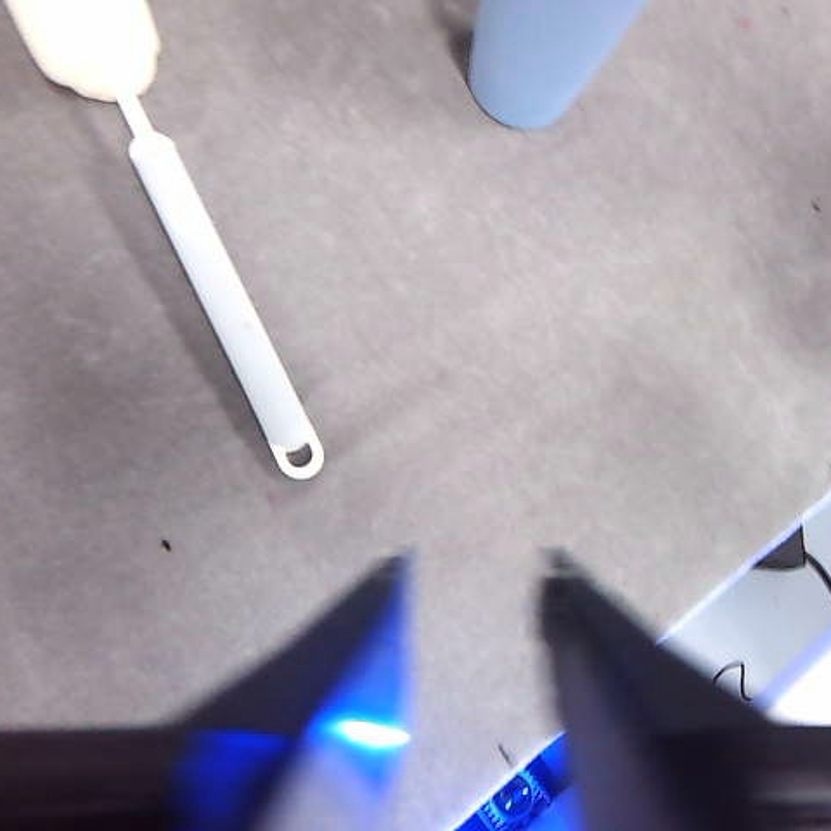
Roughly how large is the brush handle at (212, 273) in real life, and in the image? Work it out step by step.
Actual size ~ 17.2 cm
Edges: (143, 130), (310, 476)
Apparent size = sqrt((310 - 143)**2 + (476 - 130)**2) = 384 px
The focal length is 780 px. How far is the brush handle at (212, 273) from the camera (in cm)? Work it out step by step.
Depth = focal length * actual size / apparent size = 780 * 17.2 / 384 = 34.9 cm
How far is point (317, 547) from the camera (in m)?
0.33
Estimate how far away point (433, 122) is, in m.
0.42
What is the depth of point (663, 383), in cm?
39.6
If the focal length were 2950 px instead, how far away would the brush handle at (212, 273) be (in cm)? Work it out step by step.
Depth = focal length * actual size / apparent size = 2950 * 17.2 / 384 = 132.1 cm
